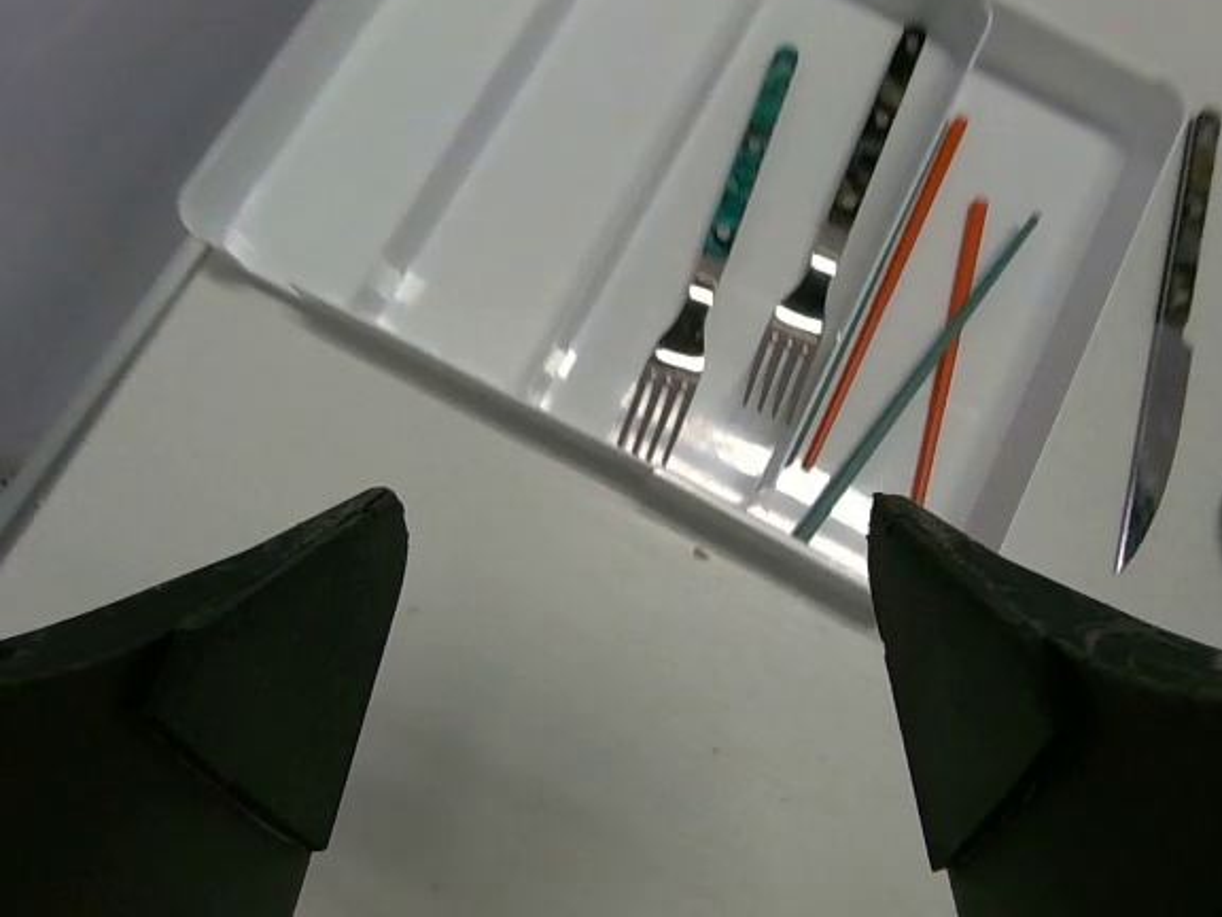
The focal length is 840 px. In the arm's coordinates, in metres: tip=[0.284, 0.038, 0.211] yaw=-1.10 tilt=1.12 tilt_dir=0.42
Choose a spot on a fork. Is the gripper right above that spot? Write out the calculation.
Fork: at (671, 374)
Going straight down, the gripper lands at: (597, 569)
Offset right in the picture: about 0.030 m
Offset up in the picture: about 0.083 m
Picture right, in the arm's axes = (cos(yaw), sin(yaw)) = (cos(-1.10), sin(-1.10)) = (0.454, -0.891)
Picture up, in the arm's axes = (-sin(yaw), cos(yaw)) = (0.891, 0.454)
Move = offset right * picture right + offset up * picture up = 0.030 * (0.454, -0.891) + 0.083 * (0.891, 0.454) = (0.088, 0.011) m
Goal = tip + move = (0.284, 0.038) + (0.088, 0.011) = (0.372, 0.049) m
Length of the move = sqrt(0.088^2 + 0.011^2) = 0.089 m
Lined up (within 0.02 m)? 0.089 >= 0.02, so no
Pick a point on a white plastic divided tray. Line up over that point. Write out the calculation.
White plastic divided tray: at (474, 164)
Going straight down, the gripper lands at: (597, 569)
Offset right in the picture: about -0.060 m
Offset up in the picture: about 0.179 m
Picture right, in the arm's axes = (cos(yaw), sin(yaw)) = (cos(-1.10), sin(-1.10)) = (0.454, -0.891)
Picture up, in the arm's axes = (-sin(yaw), cos(yaw)) = (0.891, 0.454)
Move = offset right * picture right + offset up * picture up = -0.060 * (0.454, -0.891) + 0.179 * (0.891, 0.454) = (0.132, 0.135) m
Goal = tip + move = (0.284, 0.038) + (0.132, 0.135) = (0.416, 0.173) m
Length of the move = sqrt(0.132^2 + 0.135^2) = 0.189 m
Lined up before the move (within 0.02 m)? 0.189 >= 0.02, so no
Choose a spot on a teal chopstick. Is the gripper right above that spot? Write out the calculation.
Teal chopstick: at (851, 470)
Going straight down, the gripper lands at: (597, 569)
Offset right in the picture: about 0.109 m
Offset up in the picture: about 0.043 m
Picture right, in the arm's axes = (cos(yaw), sin(yaw)) = (cos(-1.10), sin(-1.10)) = (0.454, -0.891)
Picture up, in the arm's axes = (-sin(yaw), cos(yaw)) = (0.891, 0.454)
Move = offset right * picture right + offset up * picture up = 0.109 * (0.454, -0.891) + 0.043 * (0.891, 0.454) = (0.088, -0.078) m
Goal = tip + move = (0.284, 0.038) + (0.088, -0.078) = (0.372, -0.040) m
Length of the move = sqrt(0.088^2 + (-0.078)^2) = 0.118 m
Lined up (within 0.02 m)? 0.118 >= 0.02, so no
